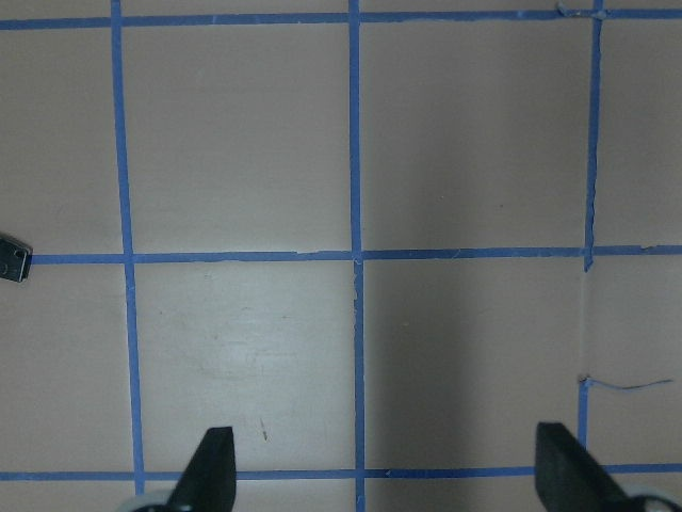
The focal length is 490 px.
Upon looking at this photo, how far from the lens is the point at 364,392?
0.533 meters

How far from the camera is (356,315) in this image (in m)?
0.526

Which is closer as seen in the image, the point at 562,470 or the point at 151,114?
the point at 562,470

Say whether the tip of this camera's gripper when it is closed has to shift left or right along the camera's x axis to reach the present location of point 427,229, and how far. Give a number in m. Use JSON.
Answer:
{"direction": "right", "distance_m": 0.075}

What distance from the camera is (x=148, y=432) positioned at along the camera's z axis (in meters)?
0.538

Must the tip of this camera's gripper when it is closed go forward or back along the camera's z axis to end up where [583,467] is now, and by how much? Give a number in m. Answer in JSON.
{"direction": "back", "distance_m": 0.042}

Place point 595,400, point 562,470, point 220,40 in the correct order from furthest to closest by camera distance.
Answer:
point 595,400 → point 220,40 → point 562,470

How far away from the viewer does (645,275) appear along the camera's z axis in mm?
521

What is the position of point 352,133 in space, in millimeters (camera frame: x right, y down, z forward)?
(9, -127, 508)

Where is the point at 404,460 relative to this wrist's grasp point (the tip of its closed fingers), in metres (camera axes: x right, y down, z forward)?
(0.054, 0.164, 0.380)

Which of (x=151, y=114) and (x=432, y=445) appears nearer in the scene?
(x=151, y=114)

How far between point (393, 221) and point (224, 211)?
177 mm

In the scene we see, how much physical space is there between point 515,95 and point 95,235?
0.458 meters

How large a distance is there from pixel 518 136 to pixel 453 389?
275 millimetres

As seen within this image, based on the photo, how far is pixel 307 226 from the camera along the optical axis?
0.517 metres

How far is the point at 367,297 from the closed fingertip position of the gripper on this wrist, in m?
0.364

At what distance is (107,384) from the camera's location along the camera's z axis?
1.750 ft

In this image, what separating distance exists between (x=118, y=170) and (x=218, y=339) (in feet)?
0.672

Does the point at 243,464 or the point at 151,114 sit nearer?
the point at 151,114

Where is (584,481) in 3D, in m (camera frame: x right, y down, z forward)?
(0.056, 0.052, 0.115)

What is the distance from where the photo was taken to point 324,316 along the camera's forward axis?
52.6 centimetres

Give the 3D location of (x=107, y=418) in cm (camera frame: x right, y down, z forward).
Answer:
(-25.7, 17.5, 53.7)

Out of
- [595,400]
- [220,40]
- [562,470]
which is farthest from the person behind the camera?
[595,400]

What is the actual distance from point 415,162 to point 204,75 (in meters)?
0.233

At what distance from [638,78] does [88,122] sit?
56.4 cm

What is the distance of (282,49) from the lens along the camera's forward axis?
50.0cm

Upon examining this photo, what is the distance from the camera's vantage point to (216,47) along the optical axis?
0.500 metres
